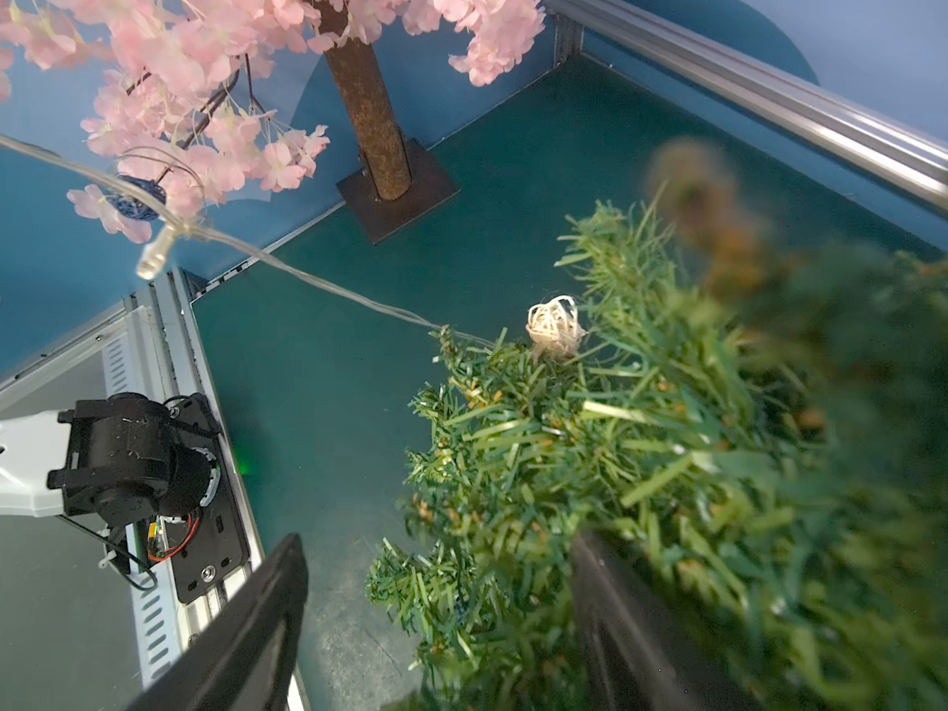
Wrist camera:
- If a person nudged the large pink blossom tree near x=182, y=124 into line with the gripper, toward which side of the image would they nudge it?
- Right
- Gripper needs to line up with the blue ball near x=127, y=205. Right or left?
- Left
- Would the fingertips undershoot the blue ball near x=127, y=205 if the gripper advanced 10 cm? Return a boolean.
- True
